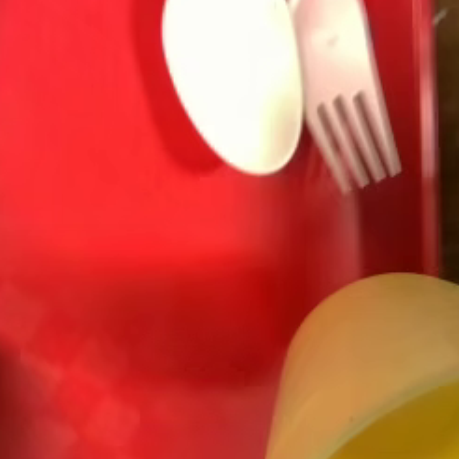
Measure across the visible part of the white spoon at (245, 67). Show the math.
True size: about 3.1 cm
Opposite edges: (172, 76), (296, 62)
Size in pixels = sqrt((296 - 172)^2 + (76 - 62)^2) = 125 px
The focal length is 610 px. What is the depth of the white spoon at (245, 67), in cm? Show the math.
Depth = focal length * true size / size in pixels = 610 * 3.1 / 125 = 15.1 cm
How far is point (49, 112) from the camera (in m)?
0.14
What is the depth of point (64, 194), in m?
0.14
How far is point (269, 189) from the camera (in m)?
0.16
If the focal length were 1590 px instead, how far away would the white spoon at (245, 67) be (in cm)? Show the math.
Depth = focal length * true size / size in pixels = 1590 * 3.1 / 125 = 39.4 cm
